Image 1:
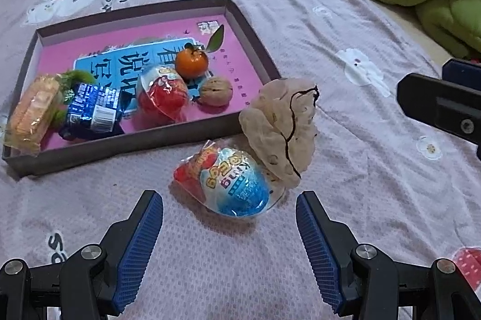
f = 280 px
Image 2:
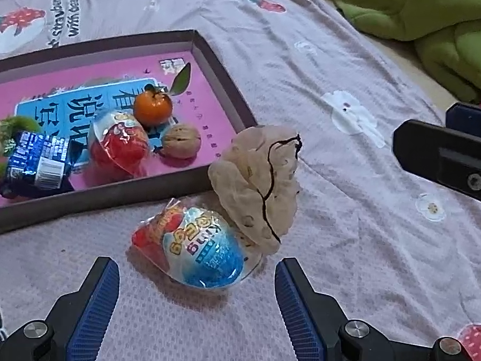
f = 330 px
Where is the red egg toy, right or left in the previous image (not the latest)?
left
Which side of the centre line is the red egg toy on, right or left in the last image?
left
